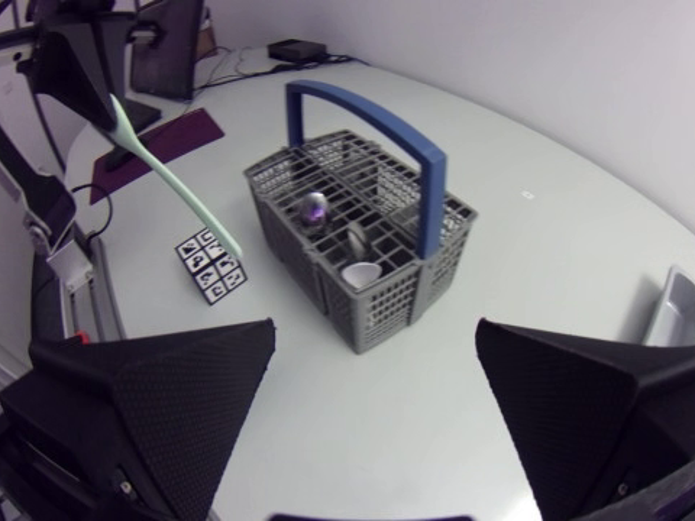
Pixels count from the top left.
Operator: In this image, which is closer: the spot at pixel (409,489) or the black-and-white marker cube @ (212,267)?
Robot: spot at pixel (409,489)
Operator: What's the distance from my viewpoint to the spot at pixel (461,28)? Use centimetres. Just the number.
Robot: 63.5
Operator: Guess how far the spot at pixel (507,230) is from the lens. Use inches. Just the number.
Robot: 17.3
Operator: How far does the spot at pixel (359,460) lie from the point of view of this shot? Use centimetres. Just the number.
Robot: 26.4
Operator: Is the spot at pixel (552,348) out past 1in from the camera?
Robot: yep
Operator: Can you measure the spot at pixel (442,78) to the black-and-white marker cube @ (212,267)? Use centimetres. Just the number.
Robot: 77.9
